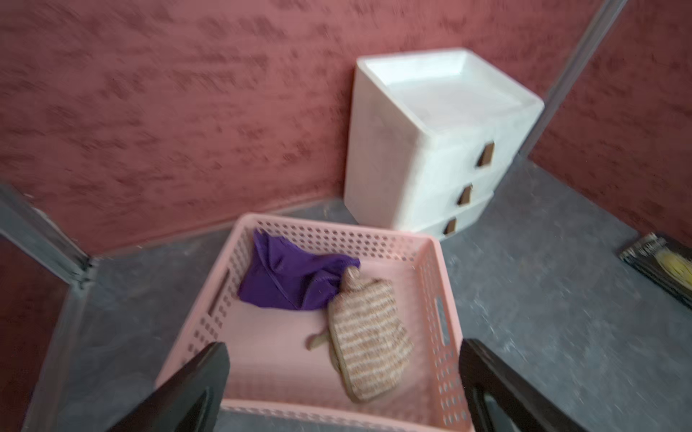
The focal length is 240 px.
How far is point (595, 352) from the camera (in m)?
0.38
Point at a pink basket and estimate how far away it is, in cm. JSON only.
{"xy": [284, 381], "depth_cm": 32.6}
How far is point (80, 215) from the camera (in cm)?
40.7
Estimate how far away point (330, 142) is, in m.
0.51
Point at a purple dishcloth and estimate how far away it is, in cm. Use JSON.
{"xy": [292, 279], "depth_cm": 39.5}
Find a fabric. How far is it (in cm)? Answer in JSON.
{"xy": [371, 342], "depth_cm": 33.1}
